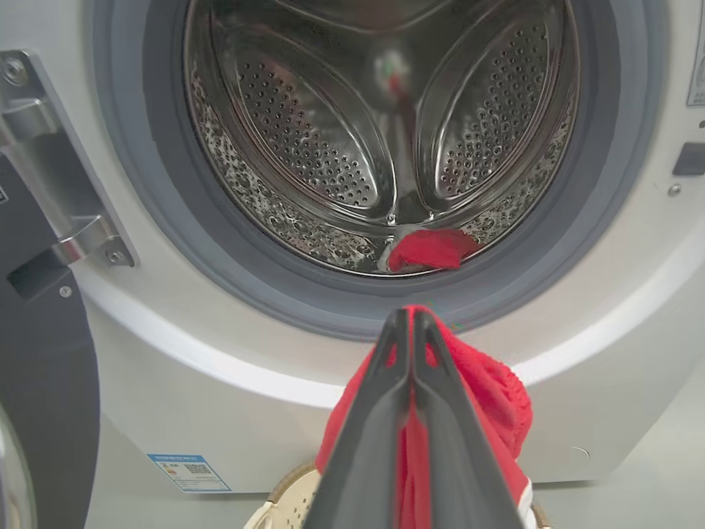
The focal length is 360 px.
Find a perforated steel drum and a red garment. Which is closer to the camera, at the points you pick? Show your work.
Perforated steel drum: pixel (383, 107), depth ~ 49.2 cm
Red garment: pixel (435, 248), depth ~ 31.6 cm
Comparison: 31.6 < 49.2
Closer: red garment
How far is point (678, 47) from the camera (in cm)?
17.5
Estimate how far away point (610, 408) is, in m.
0.351
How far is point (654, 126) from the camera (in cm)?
20.1
